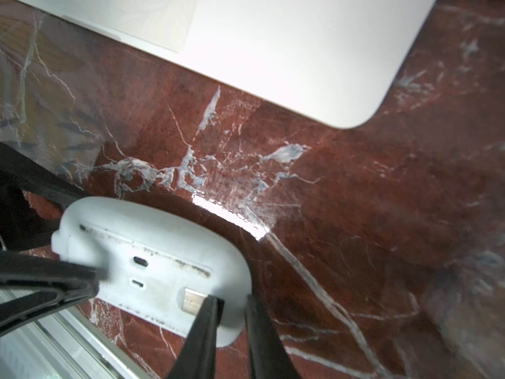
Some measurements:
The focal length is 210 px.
The straight-line distance between the gripper tips and the laptop at (317, 56) is 0.101 m.
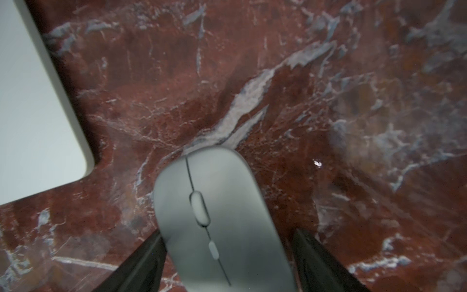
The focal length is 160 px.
The straight-line distance between the gripper tips and the grey mouse at (219, 233) is 0.014 m.
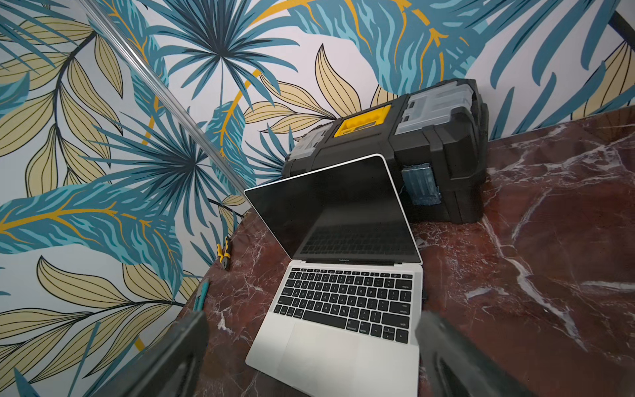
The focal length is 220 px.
The straight-line distance between the gripper tips and the laptop at (336, 341) is 0.319 m.
